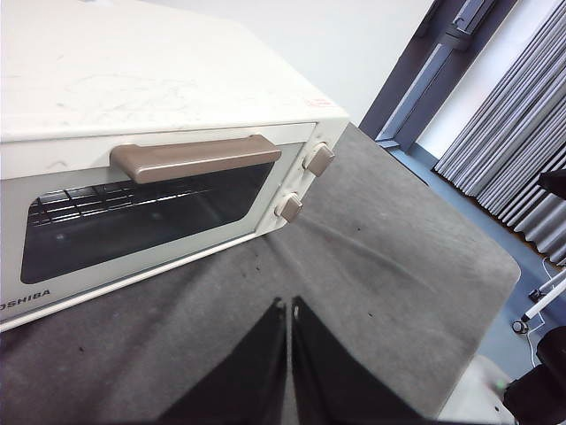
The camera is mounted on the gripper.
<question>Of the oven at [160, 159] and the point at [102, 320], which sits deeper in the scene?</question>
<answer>point at [102, 320]</answer>
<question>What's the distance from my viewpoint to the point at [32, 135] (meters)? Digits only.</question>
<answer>0.208</answer>
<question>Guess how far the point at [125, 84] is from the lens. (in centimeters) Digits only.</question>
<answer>27.6</answer>
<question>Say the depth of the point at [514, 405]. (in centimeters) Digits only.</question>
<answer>50.7</answer>
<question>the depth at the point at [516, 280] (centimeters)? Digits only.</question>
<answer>82.3</answer>
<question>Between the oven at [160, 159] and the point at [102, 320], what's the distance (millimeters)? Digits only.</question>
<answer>196</answer>
